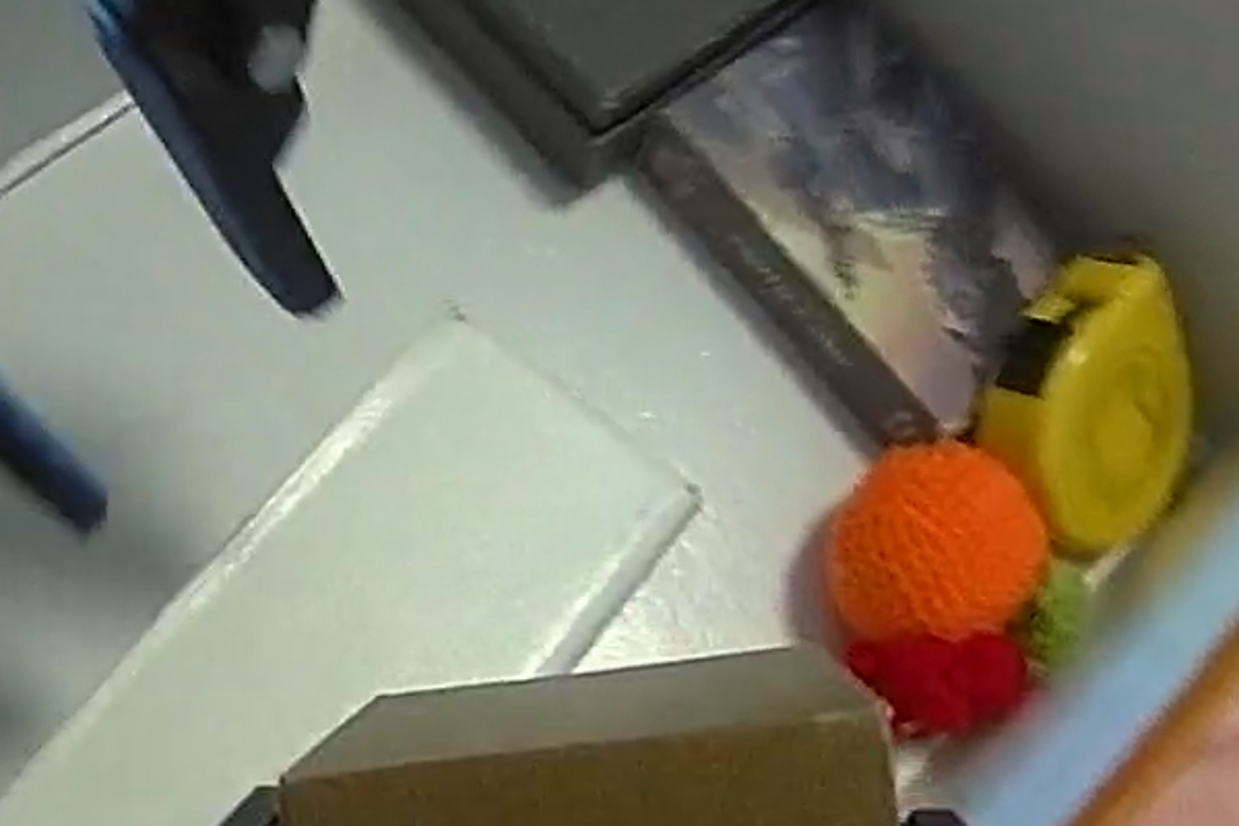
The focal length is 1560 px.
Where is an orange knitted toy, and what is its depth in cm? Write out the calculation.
Location: (940, 544)
Endpoints: (828, 543), (1044, 537)
Apparent span = √((1044 - 828)² + (543 - 537)²) = 216 px
Real span ≈ 4.0 cm
Depth = focal length · real span / apparent span = 1560 · 4.0 / 216 = 28.9 cm
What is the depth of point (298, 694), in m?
0.266
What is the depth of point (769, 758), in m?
0.115
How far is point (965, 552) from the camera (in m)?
0.276
